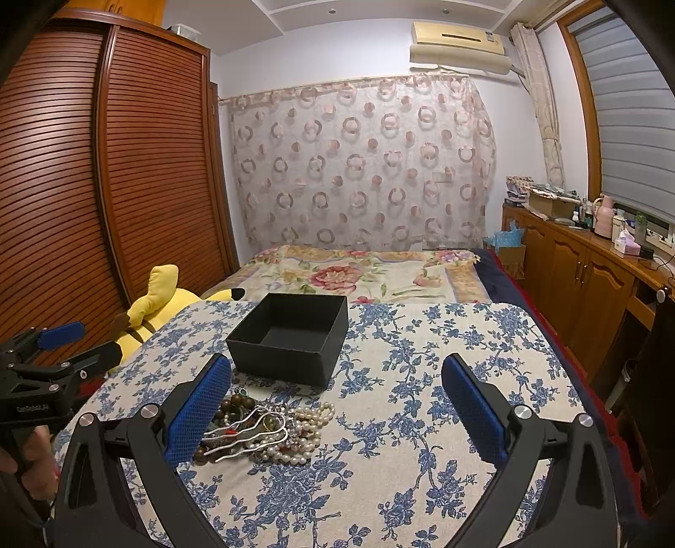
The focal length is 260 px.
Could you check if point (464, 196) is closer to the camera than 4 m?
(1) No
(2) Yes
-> (2) Yes
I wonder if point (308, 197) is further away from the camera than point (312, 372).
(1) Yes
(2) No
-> (1) Yes
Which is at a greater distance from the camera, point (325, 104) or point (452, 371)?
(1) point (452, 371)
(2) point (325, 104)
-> (2) point (325, 104)
